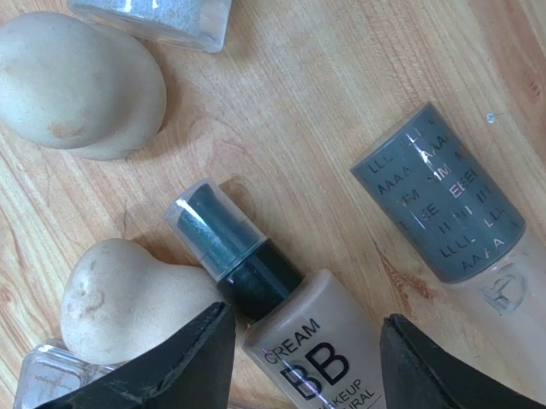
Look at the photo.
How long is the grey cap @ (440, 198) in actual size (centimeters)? 5 cm.
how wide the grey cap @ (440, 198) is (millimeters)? 28 mm.
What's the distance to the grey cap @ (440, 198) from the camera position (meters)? 0.14 m.
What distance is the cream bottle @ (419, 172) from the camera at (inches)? 5 in.
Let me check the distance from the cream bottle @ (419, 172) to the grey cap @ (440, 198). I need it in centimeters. 1 cm.
